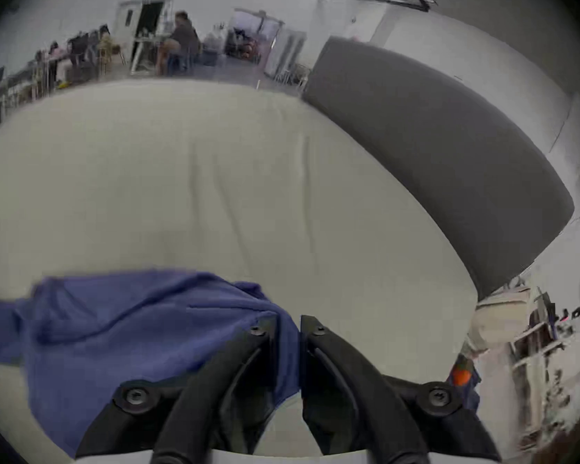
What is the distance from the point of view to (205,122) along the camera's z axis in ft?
1.495

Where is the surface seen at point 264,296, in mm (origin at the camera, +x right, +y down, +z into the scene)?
(-30, 76, 224)

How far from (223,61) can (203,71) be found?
1201mm

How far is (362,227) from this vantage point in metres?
0.392

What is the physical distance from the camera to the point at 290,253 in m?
0.280

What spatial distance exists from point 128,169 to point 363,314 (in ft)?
1.476

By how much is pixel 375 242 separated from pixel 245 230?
25.9cm

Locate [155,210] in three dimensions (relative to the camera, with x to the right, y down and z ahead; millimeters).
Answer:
(-189, -31, 237)

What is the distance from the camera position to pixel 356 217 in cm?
40.9

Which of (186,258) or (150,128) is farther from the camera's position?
(150,128)

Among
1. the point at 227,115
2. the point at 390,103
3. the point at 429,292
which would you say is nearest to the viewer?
the point at 429,292

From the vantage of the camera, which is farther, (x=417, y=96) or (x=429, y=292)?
(x=417, y=96)

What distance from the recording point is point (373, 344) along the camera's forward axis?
0.232m

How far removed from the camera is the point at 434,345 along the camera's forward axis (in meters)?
0.265

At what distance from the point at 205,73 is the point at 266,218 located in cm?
488.0

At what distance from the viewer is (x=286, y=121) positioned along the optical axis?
67.3 centimetres

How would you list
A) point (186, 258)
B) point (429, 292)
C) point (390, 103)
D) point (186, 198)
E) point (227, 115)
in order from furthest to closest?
point (390, 103) > point (227, 115) > point (429, 292) > point (186, 198) > point (186, 258)

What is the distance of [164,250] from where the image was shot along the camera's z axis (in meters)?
0.209

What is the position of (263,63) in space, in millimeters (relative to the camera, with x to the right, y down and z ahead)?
(-900, -5865, 5193)

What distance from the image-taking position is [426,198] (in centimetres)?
61.8

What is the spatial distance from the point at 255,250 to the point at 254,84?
4832mm

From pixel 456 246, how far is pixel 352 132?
675 millimetres

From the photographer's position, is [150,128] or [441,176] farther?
[441,176]
